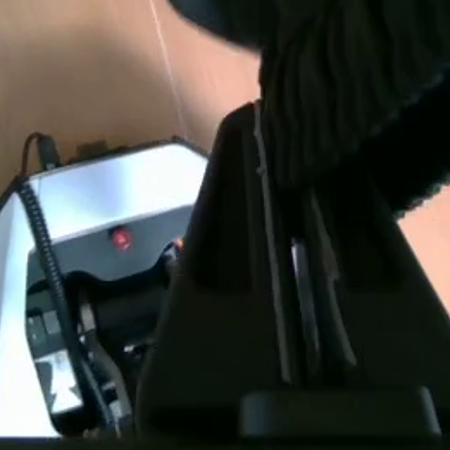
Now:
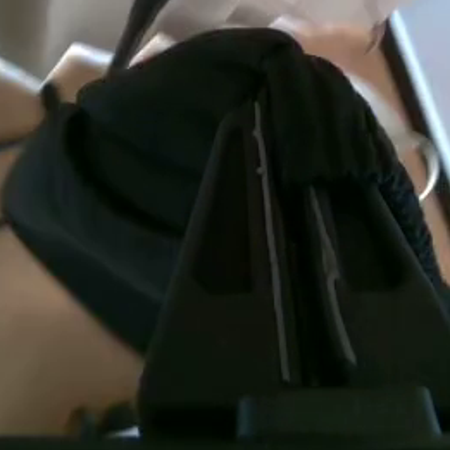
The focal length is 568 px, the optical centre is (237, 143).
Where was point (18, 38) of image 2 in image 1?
out of view
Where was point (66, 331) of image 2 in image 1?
[39, 65]
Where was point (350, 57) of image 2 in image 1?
out of view
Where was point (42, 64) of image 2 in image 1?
out of view
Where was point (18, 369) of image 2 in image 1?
out of view
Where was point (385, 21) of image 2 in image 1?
out of view
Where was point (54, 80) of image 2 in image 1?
out of view
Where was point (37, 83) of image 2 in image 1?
out of view
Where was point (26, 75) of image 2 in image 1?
out of view
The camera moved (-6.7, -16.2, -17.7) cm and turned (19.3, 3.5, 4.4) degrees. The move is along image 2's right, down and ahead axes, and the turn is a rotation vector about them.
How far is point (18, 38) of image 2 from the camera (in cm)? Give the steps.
Same point in image 1: out of view, so can't triangulate
Estimated depth ≈ 110.1 cm
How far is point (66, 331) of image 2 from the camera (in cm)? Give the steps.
Same point in image 1: (39, 65)
Lens distortion: small
Without the rotation = (39, 65) rotated by (-19.3, -3.5, -4.4) degrees = (-3, 276)
Shift in x = -3 − 66 = -69 px
Pixels from centre = -3 − 237 = -240 px
Depth = (focal length × move right − pixels from centre × move ahead) / shift = (568 × (-6.7) − (-240) × (-17.7)) / (-69) = (-3805.6 − 4248) / (-69) = -8053.6 / (-69) = 116.7 cm
